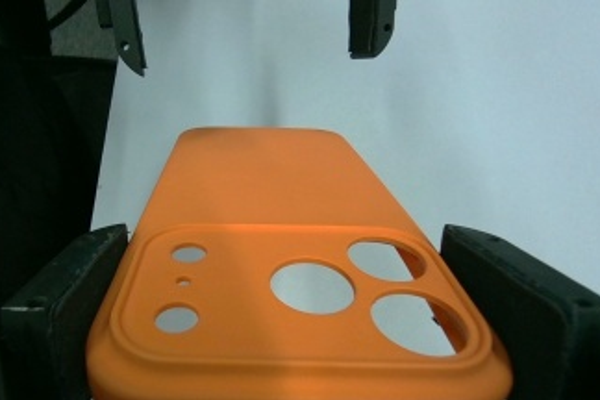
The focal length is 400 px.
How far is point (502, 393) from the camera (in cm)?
6.3
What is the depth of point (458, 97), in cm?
29.8
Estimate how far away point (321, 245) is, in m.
0.087
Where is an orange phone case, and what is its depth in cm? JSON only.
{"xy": [271, 373], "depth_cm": 6.1}
